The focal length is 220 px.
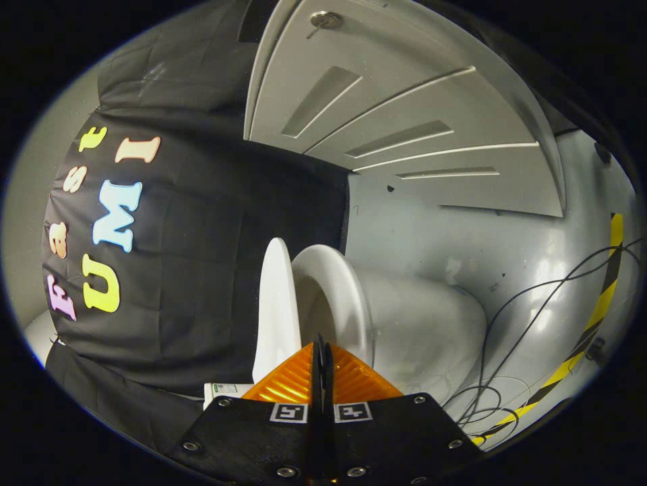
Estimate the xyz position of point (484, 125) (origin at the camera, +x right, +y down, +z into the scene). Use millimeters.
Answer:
(127, -110, 115)

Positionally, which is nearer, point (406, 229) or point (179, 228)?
point (406, 229)

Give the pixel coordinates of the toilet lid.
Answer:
(275,307)

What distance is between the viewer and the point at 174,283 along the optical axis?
0.831 metres

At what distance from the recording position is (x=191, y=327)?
2.778 feet

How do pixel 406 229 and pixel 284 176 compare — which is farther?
pixel 284 176

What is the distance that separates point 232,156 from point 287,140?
76.0 cm

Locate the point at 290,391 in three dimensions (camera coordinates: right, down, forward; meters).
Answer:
(-0.016, 0.083, 0.084)

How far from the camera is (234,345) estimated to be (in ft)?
3.054

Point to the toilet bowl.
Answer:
[354,304]

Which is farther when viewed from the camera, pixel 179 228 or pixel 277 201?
pixel 277 201

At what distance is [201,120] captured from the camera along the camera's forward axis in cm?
79.8

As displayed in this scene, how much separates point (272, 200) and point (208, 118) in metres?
0.596

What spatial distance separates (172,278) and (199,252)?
0.194m

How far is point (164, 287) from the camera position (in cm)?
80.8

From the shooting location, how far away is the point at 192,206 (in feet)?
2.884

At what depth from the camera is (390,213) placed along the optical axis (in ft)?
2.504

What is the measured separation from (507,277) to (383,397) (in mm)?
455

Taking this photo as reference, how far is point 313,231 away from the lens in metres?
1.132
